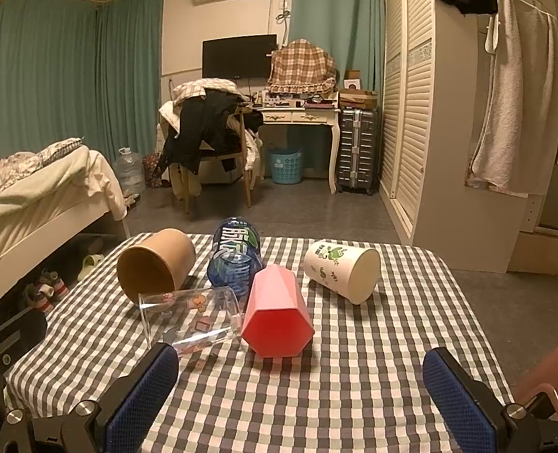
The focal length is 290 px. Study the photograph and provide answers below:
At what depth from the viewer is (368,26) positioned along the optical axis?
219.3 cm

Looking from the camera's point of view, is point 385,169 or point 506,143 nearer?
point 506,143

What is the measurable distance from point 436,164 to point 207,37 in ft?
8.514

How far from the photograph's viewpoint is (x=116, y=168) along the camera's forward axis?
2.556m

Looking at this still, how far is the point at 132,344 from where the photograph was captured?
0.287 m

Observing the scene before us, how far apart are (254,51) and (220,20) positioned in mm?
551

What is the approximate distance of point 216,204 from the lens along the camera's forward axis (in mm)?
2269

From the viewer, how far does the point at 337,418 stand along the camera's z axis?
0.205 m

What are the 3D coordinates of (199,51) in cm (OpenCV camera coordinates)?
(-84.5, -183.8, 258.8)

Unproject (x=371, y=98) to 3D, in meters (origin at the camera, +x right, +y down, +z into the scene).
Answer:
(0.733, -1.077, 2.188)

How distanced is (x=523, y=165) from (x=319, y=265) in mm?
1305

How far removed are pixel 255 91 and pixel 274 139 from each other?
526 millimetres

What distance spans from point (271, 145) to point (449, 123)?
1926mm

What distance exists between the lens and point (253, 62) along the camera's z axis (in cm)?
251.9

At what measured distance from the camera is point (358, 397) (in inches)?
8.82

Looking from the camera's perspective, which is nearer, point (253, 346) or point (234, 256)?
point (253, 346)

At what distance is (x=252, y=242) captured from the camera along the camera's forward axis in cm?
38.9

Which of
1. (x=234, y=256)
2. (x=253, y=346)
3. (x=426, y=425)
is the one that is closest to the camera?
(x=426, y=425)

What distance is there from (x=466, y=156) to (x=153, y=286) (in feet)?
4.271

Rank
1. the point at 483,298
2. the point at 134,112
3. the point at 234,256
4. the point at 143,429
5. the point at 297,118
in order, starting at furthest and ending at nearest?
the point at 134,112
the point at 297,118
the point at 483,298
the point at 234,256
the point at 143,429

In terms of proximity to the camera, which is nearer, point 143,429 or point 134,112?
point 143,429

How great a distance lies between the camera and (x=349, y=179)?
2413 millimetres

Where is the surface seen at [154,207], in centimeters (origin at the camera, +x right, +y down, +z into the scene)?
(-102.8, -17.4, 228.6)
